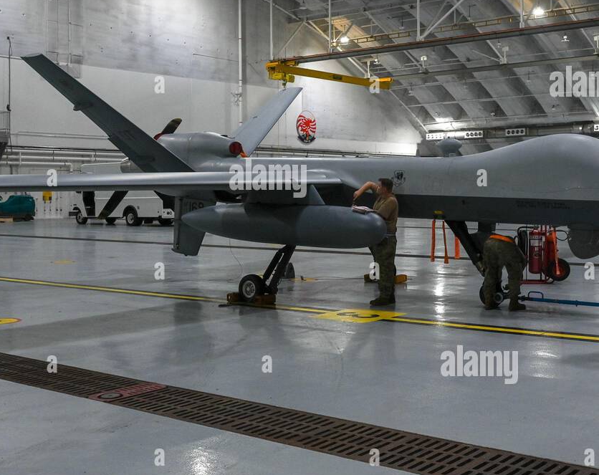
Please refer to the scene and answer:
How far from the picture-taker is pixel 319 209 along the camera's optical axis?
392 inches

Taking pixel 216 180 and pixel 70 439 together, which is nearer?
pixel 70 439

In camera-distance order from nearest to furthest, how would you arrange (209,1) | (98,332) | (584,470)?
1. (584,470)
2. (98,332)
3. (209,1)

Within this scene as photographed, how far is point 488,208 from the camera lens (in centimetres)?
1021

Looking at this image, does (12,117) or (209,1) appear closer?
(12,117)

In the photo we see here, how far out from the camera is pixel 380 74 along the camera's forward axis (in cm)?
4403

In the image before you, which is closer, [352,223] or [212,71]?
[352,223]

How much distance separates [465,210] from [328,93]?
36.0 m

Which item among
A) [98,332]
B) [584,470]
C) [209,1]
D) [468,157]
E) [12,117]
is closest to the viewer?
[584,470]

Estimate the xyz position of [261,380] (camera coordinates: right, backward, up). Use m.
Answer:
(-0.34, -6.45, -1.28)

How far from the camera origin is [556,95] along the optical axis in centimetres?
4054

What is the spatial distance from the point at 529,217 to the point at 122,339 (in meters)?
5.64

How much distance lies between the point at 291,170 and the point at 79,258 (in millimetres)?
8421

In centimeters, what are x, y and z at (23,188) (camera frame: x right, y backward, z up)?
(-318, -809, 56)

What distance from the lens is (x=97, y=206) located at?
31354mm

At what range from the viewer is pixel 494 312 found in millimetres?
10055

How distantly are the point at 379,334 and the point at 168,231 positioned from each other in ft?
61.0

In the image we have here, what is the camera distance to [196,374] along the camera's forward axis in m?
6.66

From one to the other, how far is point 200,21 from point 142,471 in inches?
1428

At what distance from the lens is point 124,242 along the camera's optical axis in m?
21.5

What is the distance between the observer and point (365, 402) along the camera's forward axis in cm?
581

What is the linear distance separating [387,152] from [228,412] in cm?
4455

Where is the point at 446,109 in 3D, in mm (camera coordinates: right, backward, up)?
(9618, -47046, 8411)
